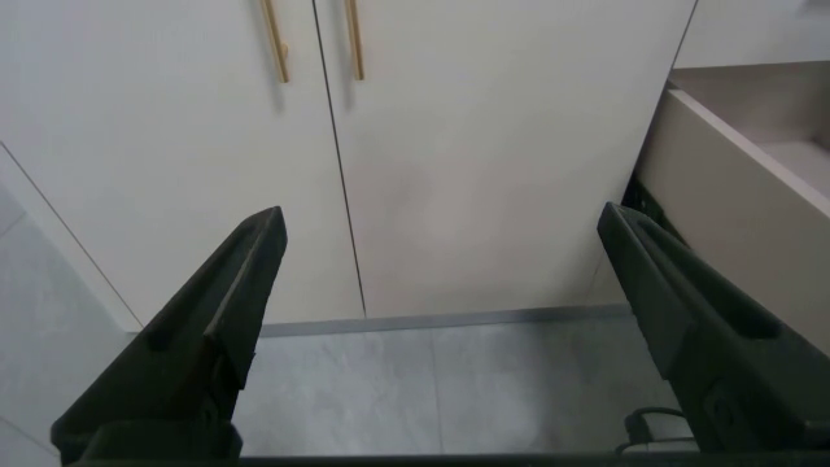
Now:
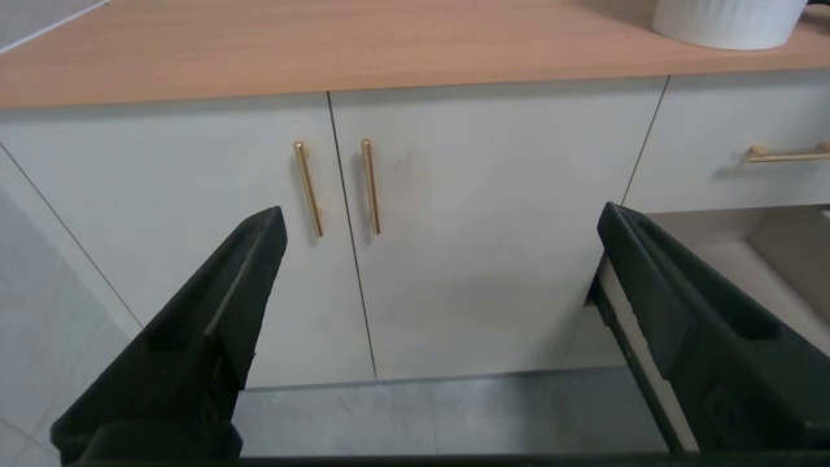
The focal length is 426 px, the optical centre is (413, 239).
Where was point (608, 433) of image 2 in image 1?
[641, 384]
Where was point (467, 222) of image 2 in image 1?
[477, 73]
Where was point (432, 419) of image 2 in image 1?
[432, 369]
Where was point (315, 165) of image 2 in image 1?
out of view
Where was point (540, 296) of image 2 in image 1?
[565, 197]
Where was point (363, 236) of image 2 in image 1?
[343, 94]
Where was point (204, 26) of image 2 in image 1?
out of view
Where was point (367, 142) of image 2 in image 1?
out of view
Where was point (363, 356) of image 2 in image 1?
[349, 282]
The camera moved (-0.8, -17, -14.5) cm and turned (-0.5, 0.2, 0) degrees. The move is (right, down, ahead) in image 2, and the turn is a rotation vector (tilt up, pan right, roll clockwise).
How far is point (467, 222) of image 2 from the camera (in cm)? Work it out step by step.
Match in image 1: (477, 73)
Lens distortion: small
With the camera's turn undone = (477, 73) rotated by (0.5, -0.2, 0) degrees = (476, 69)
Disparity in y = 69 − 222 = -153 px
Pixels from centre = 69 − 239 = -170 px
Depth = (focal length × move down − pixels from centre × move ahead) / disparity = (426 × (-17) − (-170) × (-14.5)) / (-153) = (-7242 − 2465) / (-153) = -9707 / (-153) = 63.4 cm
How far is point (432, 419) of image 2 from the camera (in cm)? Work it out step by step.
Match in image 1: (432, 369)
Lens distortion: small
With the camera's turn undone = (432, 369) rotated by (0.5, -0.2, 0) degrees = (430, 365)
Disparity in y = 365 − 419 = -54 px
Pixels from centre = 365 − 239 = 126 px
Depth = (focal length × move down − pixels from centre × move ahead) / disparity = (426 × (-17) − 126 × (-14.5)) / (-54) = (-7242 − (-1827)) / (-54) = -5415 / (-54) = 100.3 cm
